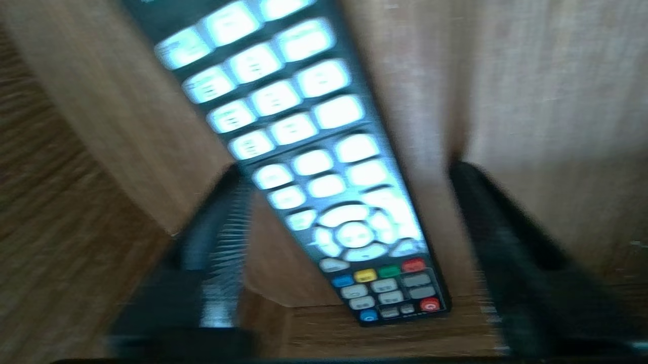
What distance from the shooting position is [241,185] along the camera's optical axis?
0.325 feet

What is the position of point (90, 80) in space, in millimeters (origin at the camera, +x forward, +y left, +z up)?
(119, 87, 38)

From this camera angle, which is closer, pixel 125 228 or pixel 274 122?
pixel 274 122

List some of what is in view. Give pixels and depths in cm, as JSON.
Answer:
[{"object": "remote", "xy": [304, 151], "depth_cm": 9.4}]

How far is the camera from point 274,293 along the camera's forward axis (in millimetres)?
191

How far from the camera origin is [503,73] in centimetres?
10.4

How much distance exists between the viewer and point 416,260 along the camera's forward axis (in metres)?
0.119

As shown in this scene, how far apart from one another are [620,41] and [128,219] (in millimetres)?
195

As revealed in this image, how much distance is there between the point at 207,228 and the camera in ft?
0.278

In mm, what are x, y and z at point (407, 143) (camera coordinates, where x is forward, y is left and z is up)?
(121, -31, 15)

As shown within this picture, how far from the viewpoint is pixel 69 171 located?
0.128 m

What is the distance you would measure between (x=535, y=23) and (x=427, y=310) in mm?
117

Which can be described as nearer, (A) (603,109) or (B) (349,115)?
(B) (349,115)

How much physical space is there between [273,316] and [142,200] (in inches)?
3.79

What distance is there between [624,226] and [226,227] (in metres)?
0.156

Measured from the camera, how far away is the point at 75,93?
12.3 centimetres

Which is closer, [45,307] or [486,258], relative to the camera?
[486,258]

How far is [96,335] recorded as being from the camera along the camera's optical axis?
12.1 centimetres
